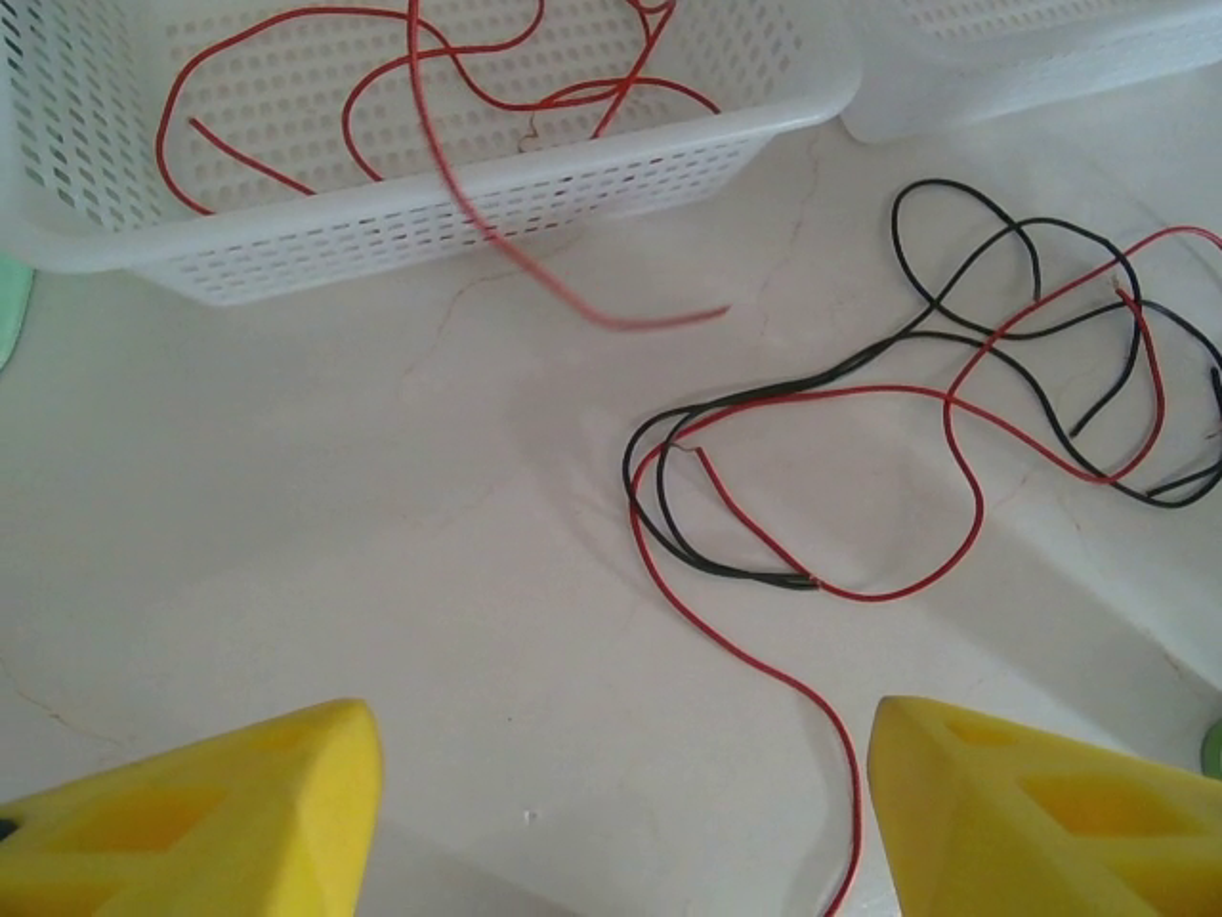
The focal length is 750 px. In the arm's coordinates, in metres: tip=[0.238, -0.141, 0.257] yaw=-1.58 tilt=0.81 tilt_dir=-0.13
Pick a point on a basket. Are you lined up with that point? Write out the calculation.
Basket: at (96, 65)
Going straight down, the gripper lands at: (553, 734)
Error right in the image ≈ -0.219 m
Error up in the image ≈ 0.291 m
Image right, in the arm's axes = (cos(yaw), sin(yaw)) = (cos(-1.58), sin(-1.58)) = (-0.009, -1.000)
Image up, in the arm's axes = (-sin(yaw), cos(yaw)) = (1.000, -0.009)
Move = error right · image right + error up · image up = -0.219 · (-0.009, -1.000) + 0.291 · (1.000, -0.009) = (0.293, 0.216) m
Target = tip + move = (0.238, -0.141) + (0.293, 0.216) = (0.531, 0.075) m
Length of the move = √(0.293² + 0.216²) = 0.364 m
Lined up (within 0.02 m)? 0.364 ≥ 0.02, so no
